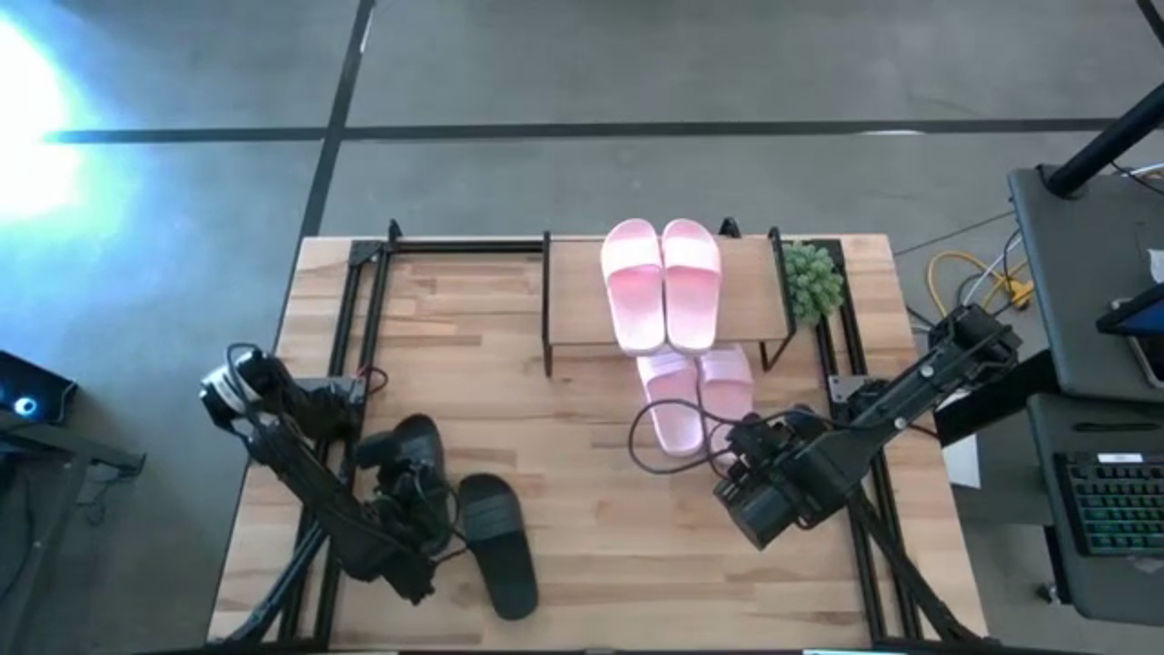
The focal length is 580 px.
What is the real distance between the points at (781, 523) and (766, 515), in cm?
2.4
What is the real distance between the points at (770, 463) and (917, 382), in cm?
21.0
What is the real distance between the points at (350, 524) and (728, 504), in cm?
48.7
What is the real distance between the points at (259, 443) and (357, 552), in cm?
17.5
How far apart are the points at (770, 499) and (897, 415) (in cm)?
17.3
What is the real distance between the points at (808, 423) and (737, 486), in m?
0.135
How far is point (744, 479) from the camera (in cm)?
81.7
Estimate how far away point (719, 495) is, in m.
0.795
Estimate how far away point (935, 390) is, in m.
0.625
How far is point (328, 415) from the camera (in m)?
0.890
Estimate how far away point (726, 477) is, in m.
0.806
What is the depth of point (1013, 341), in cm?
65.7
